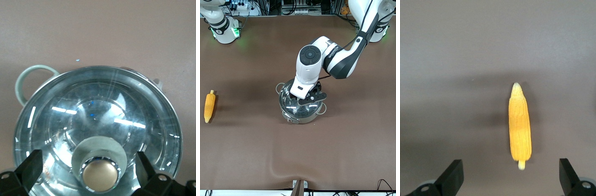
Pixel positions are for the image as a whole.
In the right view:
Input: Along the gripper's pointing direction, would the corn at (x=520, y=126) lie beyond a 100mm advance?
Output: yes
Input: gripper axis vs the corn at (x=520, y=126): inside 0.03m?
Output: yes
